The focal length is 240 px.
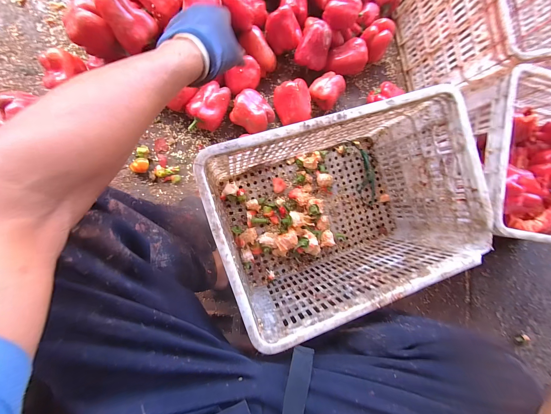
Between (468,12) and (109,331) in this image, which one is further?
(468,12)

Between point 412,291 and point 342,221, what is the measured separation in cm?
29.4

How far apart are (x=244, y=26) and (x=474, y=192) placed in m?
0.616

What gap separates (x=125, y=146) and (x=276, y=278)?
0.545m

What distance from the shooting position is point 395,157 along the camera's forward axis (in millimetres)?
632

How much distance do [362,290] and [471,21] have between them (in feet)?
2.086

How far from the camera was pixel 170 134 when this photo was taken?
2.084 ft

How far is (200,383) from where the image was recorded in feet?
1.122

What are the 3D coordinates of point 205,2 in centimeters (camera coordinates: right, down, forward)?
(-14.3, -41.8, 48.8)

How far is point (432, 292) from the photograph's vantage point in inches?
29.62

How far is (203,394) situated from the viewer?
1.097ft

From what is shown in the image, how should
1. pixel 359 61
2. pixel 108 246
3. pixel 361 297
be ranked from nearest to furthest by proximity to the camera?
1. pixel 108 246
2. pixel 361 297
3. pixel 359 61

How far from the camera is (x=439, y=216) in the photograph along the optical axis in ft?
1.891

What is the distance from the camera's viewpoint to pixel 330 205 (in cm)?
70.1

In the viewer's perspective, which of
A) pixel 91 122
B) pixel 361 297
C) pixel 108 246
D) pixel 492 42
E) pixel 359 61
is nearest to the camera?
pixel 91 122

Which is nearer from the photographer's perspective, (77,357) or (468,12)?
(77,357)

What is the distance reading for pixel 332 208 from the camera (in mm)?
703

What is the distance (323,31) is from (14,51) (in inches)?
30.17

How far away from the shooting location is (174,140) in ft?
2.095

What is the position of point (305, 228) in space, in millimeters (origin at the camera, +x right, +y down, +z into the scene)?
(83, 58, 663)

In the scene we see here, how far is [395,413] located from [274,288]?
33.9cm

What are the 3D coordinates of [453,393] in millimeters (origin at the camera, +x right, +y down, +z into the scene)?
(254, 265, 340)

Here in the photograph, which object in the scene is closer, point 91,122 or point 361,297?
point 91,122
